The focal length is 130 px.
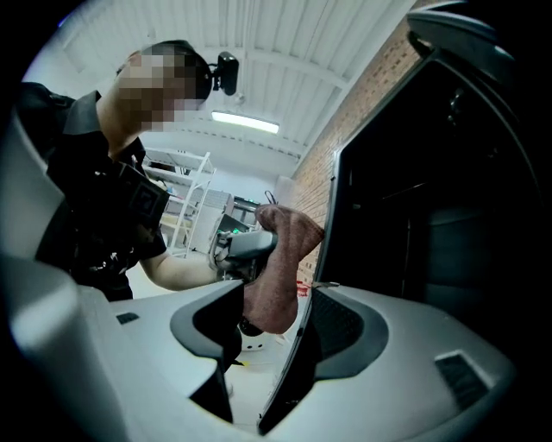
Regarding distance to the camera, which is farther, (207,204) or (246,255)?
(207,204)

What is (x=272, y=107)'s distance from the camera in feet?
5.756

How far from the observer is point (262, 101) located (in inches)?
65.75

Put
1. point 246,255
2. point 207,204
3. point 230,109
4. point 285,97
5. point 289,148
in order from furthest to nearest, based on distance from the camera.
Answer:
point 207,204, point 289,148, point 230,109, point 285,97, point 246,255

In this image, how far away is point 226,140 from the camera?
2.667 m

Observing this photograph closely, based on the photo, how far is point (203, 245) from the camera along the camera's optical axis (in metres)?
3.135

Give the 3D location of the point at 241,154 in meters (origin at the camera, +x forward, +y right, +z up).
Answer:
(2.782, -0.821, 1.477)

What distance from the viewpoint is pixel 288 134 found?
2.249 metres

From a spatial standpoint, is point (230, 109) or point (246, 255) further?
point (230, 109)

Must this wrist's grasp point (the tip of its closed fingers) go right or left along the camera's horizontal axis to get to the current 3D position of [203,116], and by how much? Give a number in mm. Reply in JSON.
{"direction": "left", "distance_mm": 1540}

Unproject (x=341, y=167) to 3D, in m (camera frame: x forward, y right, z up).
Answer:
(0.316, 0.174, 0.137)

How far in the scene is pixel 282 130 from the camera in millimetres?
2206

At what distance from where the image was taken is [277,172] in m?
2.893

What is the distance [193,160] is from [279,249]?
268.4 cm

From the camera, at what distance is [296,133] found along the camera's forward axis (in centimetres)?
217.5

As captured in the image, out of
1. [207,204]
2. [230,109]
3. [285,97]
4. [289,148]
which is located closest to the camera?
[285,97]

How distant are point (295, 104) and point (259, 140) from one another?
1.166m

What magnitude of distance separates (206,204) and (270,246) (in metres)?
3.622

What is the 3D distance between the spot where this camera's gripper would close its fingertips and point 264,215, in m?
0.077

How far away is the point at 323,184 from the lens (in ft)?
4.110

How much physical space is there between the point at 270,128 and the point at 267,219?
2.167 meters

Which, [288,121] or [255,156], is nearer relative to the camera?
[288,121]

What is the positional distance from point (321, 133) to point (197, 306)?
6.948ft

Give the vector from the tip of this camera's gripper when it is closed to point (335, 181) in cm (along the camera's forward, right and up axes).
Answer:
(21.0, 16.0, 15.0)

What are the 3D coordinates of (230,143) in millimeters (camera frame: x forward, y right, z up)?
(2696, -1089, 1750)

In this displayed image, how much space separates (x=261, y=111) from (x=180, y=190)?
211.5 cm
